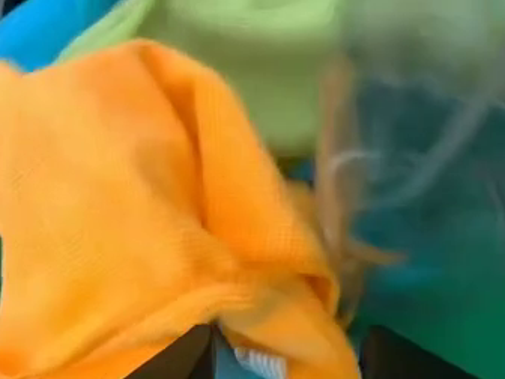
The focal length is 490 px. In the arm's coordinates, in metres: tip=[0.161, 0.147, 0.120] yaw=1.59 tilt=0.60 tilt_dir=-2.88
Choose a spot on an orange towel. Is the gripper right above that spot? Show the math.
Orange towel: pixel (133, 199)
Spot straight below the gripper: (289, 358)
Gap right in the image ≈ -0.043 m
Gap up in the image ≈ 0.046 m
Image right, in the arm's axes = (cos(yaw), sin(yaw)) = (cos(1.59), sin(1.59)) = (-0.019, 1.000)
Image up, in the arm's axes = (-sin(yaw), cos(yaw)) = (-1.000, -0.019)
Move = gap right * image right + gap up * image up = -0.043 * (-0.019, 1.000) + 0.046 * (-1.000, -0.019) = (-0.045, -0.044) m
Target = tip + move = (0.161, 0.147) + (-0.045, -0.044) = (0.116, 0.103) m
Distance to move = sqrt((-0.045)^2 + (-0.044)^2) = 0.063 m
Lined up (within 0.02 m)? 0.063 >= 0.02, so no
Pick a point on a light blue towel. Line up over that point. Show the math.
Light blue towel: pixel (30, 35)
Spot straight below the gripper: (289, 358)
Gap right in the image ≈ -0.134 m
Gap up in the image ≈ 0.172 m
Image right, in the arm's axes = (cos(yaw), sin(yaw)) = (cos(1.59), sin(1.59)) = (-0.019, 1.000)
Image up, in the arm's axes = (-sin(yaw), cos(yaw)) = (-1.000, -0.019)
Move = gap right * image right + gap up * image up = -0.134 * (-0.019, 1.000) + 0.172 * (-1.000, -0.019) = (-0.169, -0.137) m
Target = tip + move = (0.161, 0.147) + (-0.169, -0.137) = (-0.008, 0.010) m
Distance to move = sqrt((-0.169)^2 + (-0.137)^2) = 0.218 m
Lined up already (within 0.02 m)? 0.218 >= 0.02, so no
